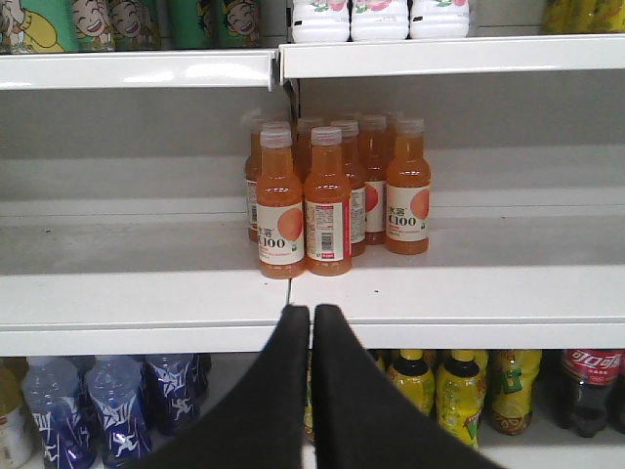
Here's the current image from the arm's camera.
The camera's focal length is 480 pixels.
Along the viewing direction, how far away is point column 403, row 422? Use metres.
Around 0.070 metres
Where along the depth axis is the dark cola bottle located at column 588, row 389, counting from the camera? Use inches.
Around 28.6 inches
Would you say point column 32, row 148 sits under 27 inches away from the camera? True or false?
False
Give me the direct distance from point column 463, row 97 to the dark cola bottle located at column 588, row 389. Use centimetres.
Around 48.9 centimetres
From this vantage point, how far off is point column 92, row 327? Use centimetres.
Around 56.2 centimetres
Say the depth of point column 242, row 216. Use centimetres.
Around 87.5 centimetres
